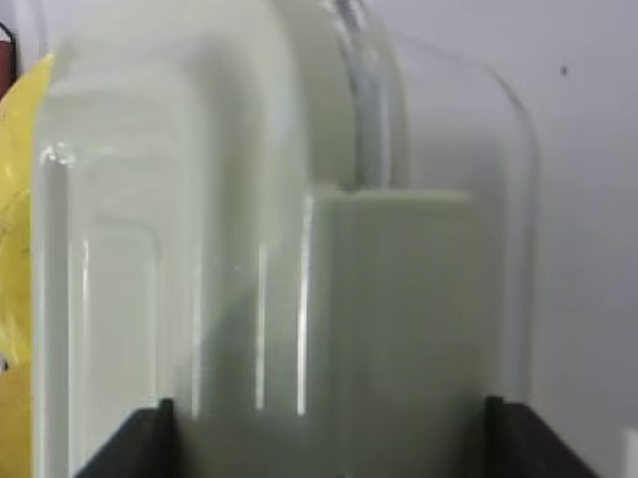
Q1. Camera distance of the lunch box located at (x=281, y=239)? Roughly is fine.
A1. Looks like 101 millimetres.

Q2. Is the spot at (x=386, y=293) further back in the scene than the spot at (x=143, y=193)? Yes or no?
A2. No

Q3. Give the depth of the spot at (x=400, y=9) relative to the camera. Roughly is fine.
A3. Around 179 millimetres.

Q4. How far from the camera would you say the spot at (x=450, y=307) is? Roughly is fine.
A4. About 101 millimetres.

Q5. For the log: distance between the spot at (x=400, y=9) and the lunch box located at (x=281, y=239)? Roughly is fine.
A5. About 93 millimetres, straight-line.

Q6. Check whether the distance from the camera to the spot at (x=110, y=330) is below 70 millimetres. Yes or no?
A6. No

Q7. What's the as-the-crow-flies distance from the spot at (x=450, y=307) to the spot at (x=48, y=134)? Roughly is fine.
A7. I'd say 90 millimetres.

